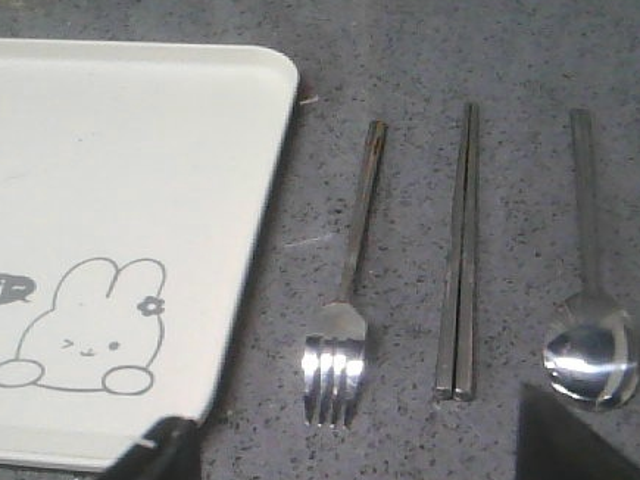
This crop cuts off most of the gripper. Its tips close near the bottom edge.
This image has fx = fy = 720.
Q: Fingertips: closer than 36 cm to the silver fork located at <334, 345>? True or false?
A: True
Q: Sideways and up-down adjustment to point the claw at the slim shiny metal utensil handle located at <377, 128>? Give it in cm. Count right and up as positive.
A: (1, 0)
Q: how far forward along the tool axis is the thin metal utensil located at <456, 334> relative to the finger tips
Give it in cm.
A: 17
Q: Where's the tray located at <77, 187> relative to the claw, left or right?
A: left
Q: By how much should the gripper move forward to bring its tips level with the tray located at <77, 187>? Give it in cm.
A: 26
